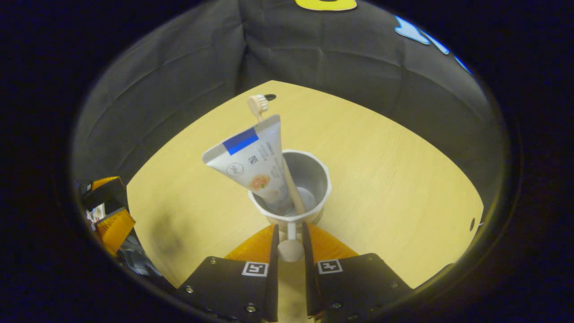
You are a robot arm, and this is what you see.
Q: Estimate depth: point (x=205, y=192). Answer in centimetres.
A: The camera is 28.1 centimetres from point (x=205, y=192).
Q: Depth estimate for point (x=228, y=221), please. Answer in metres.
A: I'd say 0.242 metres.
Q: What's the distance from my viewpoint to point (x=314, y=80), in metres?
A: 0.456 metres from the camera.
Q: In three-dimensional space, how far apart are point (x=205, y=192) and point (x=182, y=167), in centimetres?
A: Approximately 13.9 centimetres.
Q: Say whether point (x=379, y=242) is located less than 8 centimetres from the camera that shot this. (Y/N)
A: N
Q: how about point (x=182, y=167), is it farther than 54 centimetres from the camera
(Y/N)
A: N
